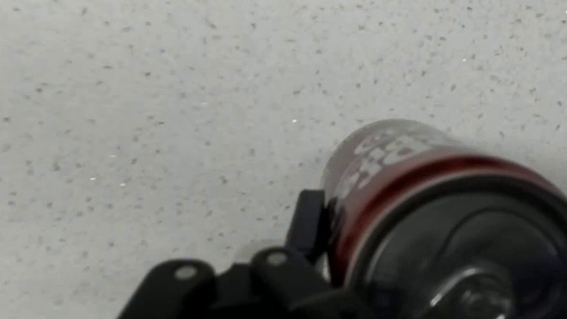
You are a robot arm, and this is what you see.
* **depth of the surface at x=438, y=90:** 0.269 metres
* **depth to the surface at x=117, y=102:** 0.268 metres
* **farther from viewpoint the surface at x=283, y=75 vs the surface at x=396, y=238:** the surface at x=283, y=75
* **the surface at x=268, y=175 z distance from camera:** 0.276 metres
